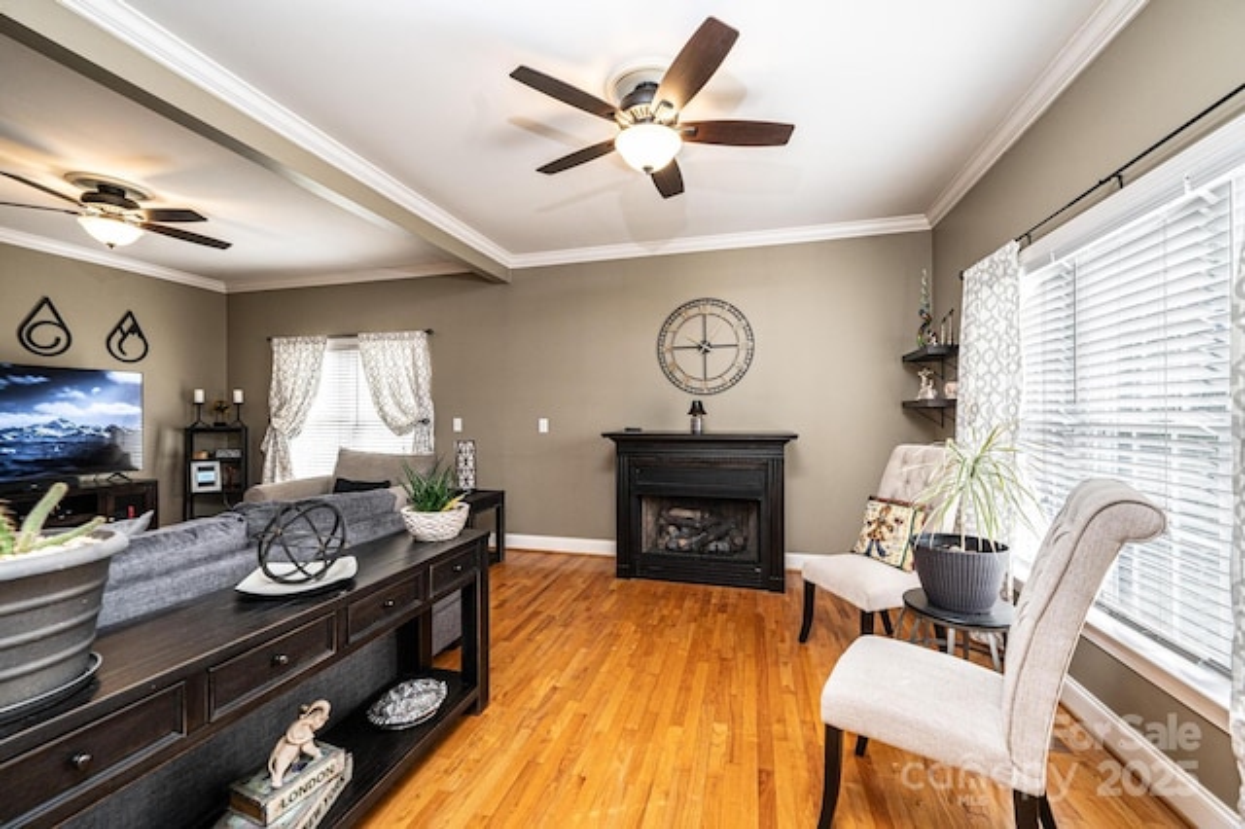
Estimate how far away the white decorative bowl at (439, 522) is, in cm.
197.9
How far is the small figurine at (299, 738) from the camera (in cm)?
141.7
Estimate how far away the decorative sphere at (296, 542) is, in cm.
149.3
